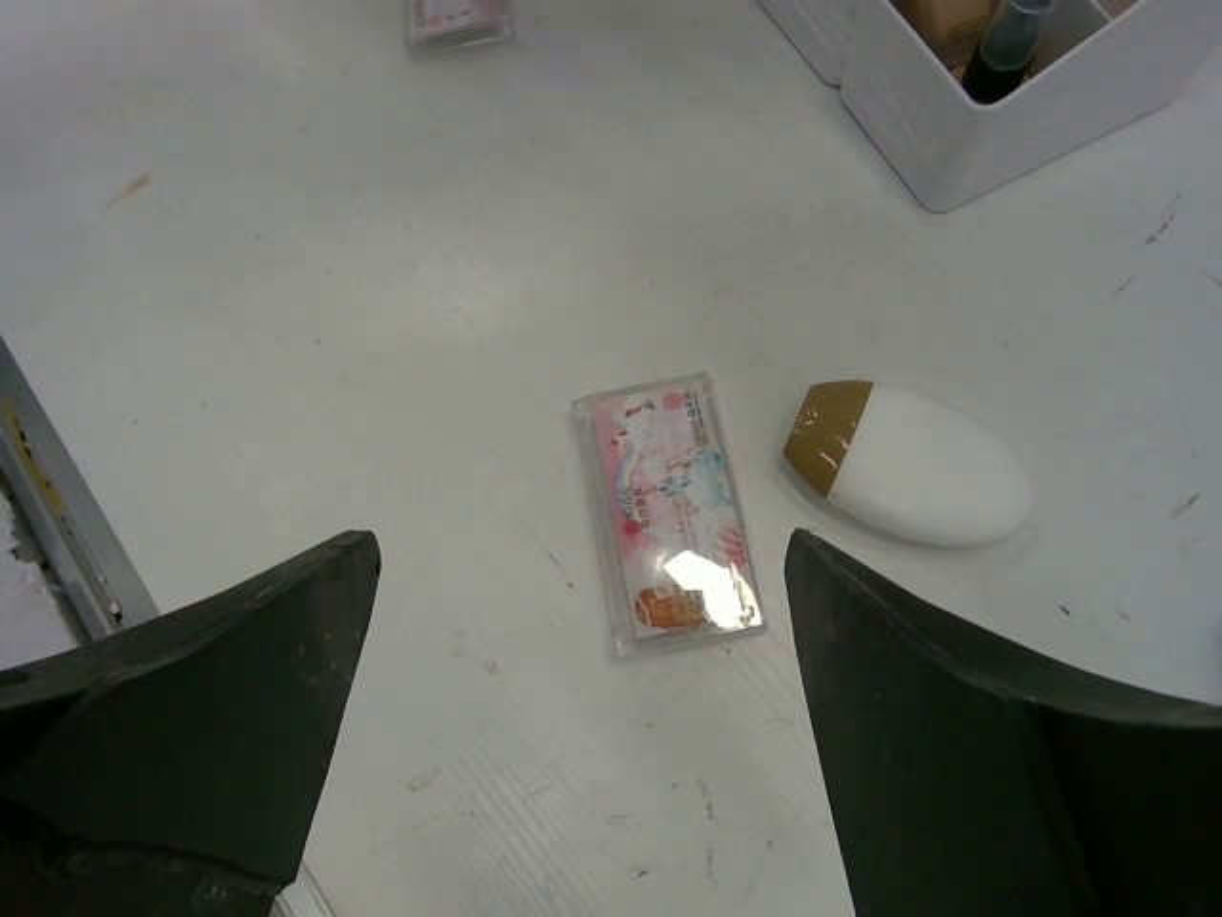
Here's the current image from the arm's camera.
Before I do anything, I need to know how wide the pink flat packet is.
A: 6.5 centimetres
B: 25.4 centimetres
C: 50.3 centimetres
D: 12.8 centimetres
A
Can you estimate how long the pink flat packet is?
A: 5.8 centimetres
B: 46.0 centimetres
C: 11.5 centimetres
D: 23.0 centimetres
C
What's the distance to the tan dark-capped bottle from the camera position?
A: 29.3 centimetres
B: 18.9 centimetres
A
